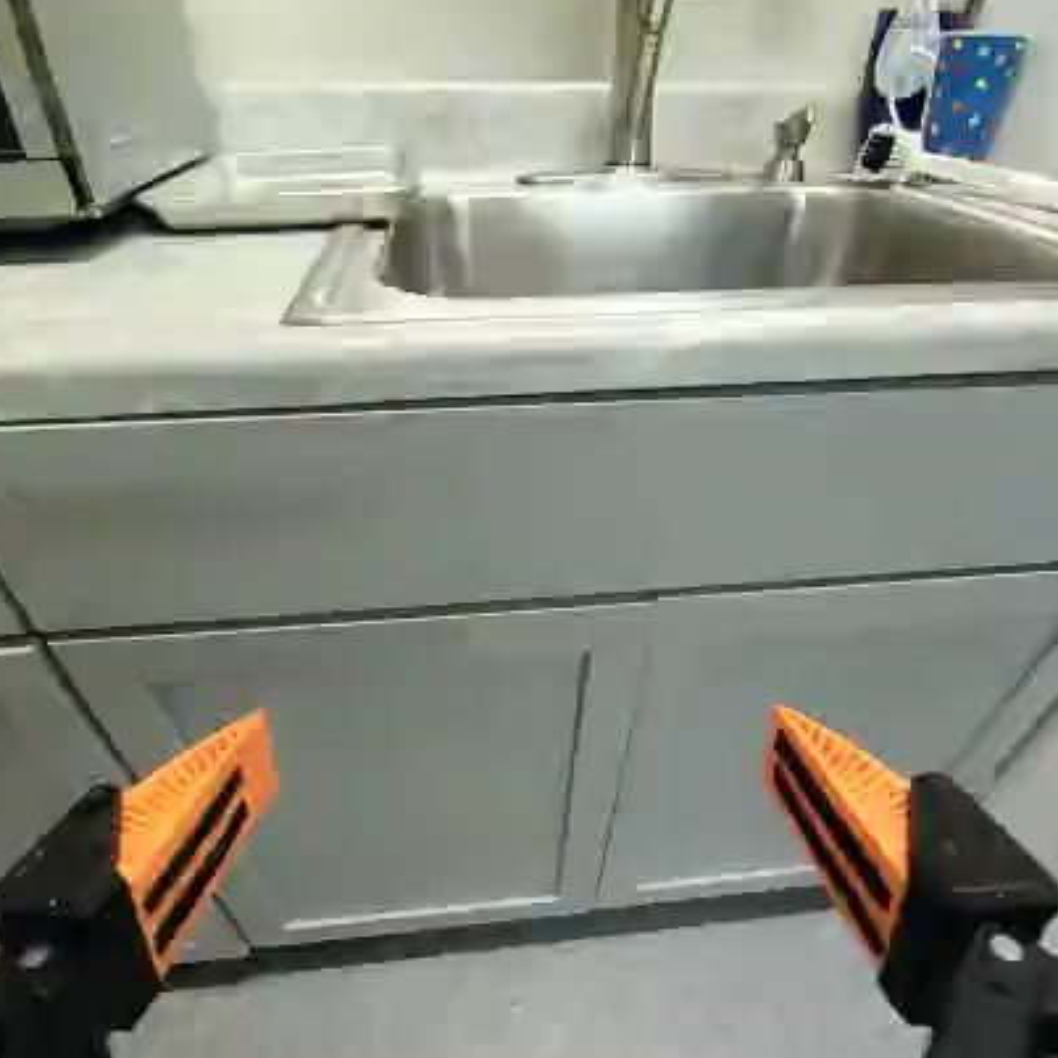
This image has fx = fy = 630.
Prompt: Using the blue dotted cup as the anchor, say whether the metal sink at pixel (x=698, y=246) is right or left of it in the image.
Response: Left.

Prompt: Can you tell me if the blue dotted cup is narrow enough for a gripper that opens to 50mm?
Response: No.

